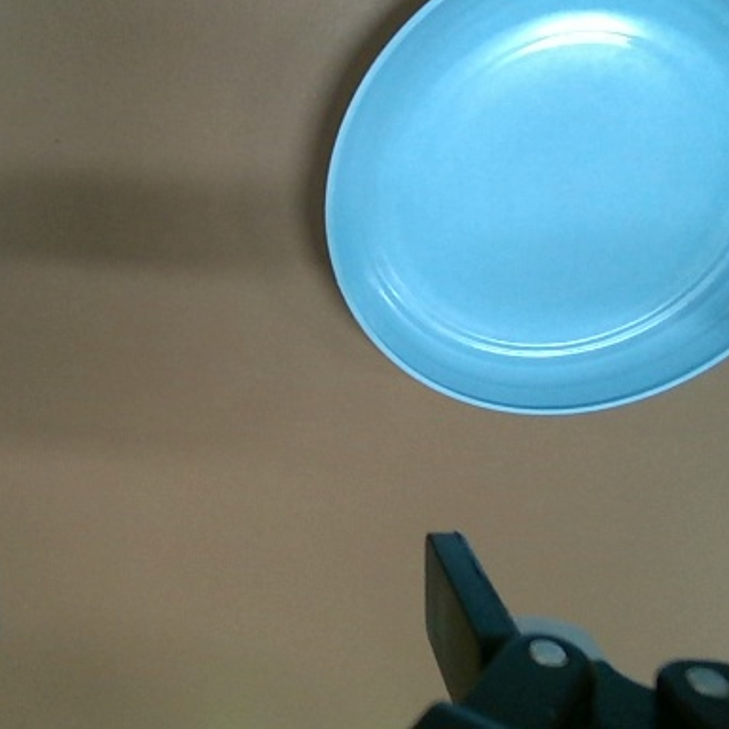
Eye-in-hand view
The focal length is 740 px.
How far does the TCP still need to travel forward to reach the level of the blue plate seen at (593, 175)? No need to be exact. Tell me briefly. The blue plate is 14 cm ahead.
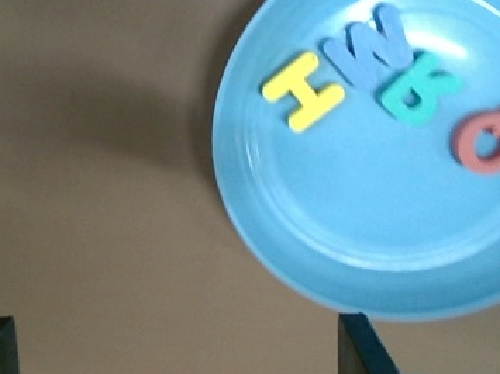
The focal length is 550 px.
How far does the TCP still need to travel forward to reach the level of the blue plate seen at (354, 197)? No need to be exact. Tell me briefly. The blue plate is 12 cm ahead.
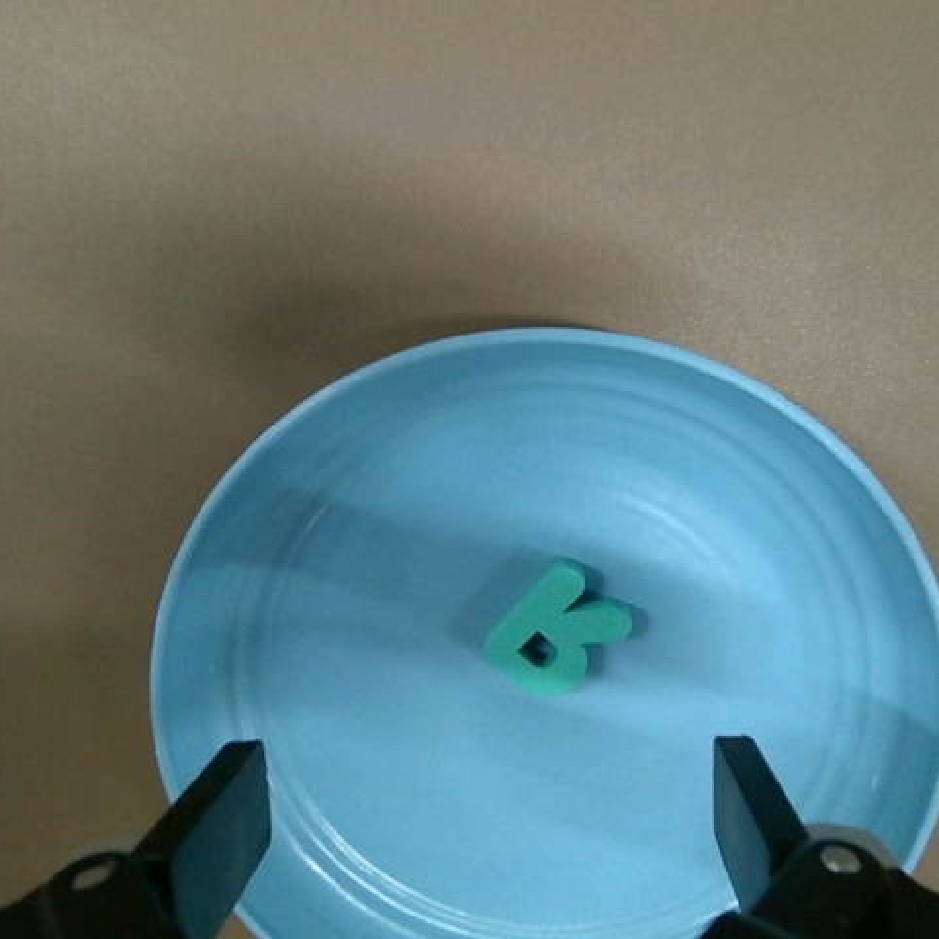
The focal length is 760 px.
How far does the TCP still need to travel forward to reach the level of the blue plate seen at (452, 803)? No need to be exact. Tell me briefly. The blue plate is 5 cm ahead.
